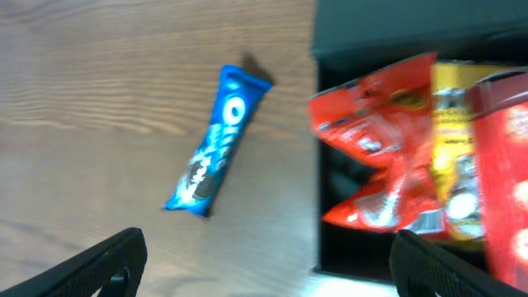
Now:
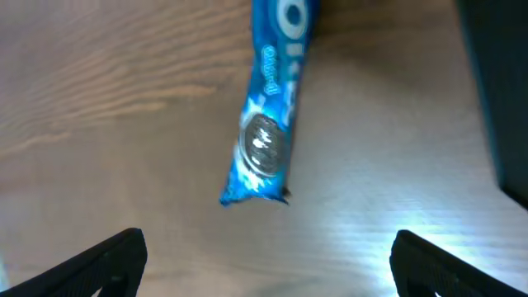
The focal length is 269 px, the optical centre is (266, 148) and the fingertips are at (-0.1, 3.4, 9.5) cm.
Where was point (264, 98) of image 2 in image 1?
[203, 153]
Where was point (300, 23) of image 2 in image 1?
[238, 116]
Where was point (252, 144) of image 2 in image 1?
[192, 177]
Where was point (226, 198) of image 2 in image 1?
[166, 205]
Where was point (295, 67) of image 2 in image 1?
[230, 138]
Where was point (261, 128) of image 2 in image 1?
[199, 169]
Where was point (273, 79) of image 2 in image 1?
[214, 143]
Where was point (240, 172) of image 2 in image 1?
[180, 191]
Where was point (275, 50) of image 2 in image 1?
[221, 127]
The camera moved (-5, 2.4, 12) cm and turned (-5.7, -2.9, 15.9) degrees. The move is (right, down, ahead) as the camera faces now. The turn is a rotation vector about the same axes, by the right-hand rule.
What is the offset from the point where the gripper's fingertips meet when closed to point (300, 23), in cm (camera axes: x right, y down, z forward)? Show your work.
Same point in image 1: (238, 116)
Lens distortion: small
Corrected for the turn = (238, 116) rotated by (5.7, 2.9, -15.9) degrees = (240, 96)
Shift in y = 96 − 23 = 73 px
Pixels from centre = 96 − 148 = -52 px
Depth = (focal length × move down − pixels from centre × move ahead) ÷ shift = (269 × 2.4 − (-52) × 12) ÷ 73 = (645.6 − (-624)) ÷ 73 = 1269.6 ÷ 73 = 17.4 cm
Right of the camera = (x − centre x) × depth ÷ focal length = (300 − 266) × 17.4 ÷ 269 = 2.2 cm
Down from the camera = (y − centre y) × depth ÷ focal length = (23 − 148) × 17.4 ÷ 269 = -8.1 cm
From the fingertips = (right, down, depth) − fingertips = (2.2, -8.1, 17.4) − (-0.1, 3.4, 9.5) = (2.3, -11.5, 7.9) cm
Would the fingertips close on that exact spot? no
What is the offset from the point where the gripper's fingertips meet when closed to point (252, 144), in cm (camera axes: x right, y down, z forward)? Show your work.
Same point in image 1: (192, 177)
Lens distortion: small
Corrected for the turn = (192, 177) rotated by (5.7, 2.9, -15.9) degrees = (214, 167)
Shift in x = 214 − 252 = -38 px
Pixels from centre = 214 − 266 = -52 px
Depth = (focal length × move right − pixels from centre × move ahead) ÷ shift = (269 × (-5) − (-52) × 12) ÷ (-38) = (-1345 − (-624)) ÷ (-38) = -721 ÷ (-38) = 19.0 cm
Right of the camera = (x − centre x) × depth ÷ focal length = (252 − 266) × 19.0 ÷ 269 = -1.0 cm
Down from the camera = (y − centre y) × depth ÷ focal length = (144 − 148) × 19.0 ÷ 269 = -0.3 cm
From the fingertips = (right, down, depth) − fingertips = (-1.0, -0.3, 19.0) − (-0.1, 3.4, 9.5) = (-0.9, -3.7, 9.5) cm
Would the fingertips close on that exact spot? no
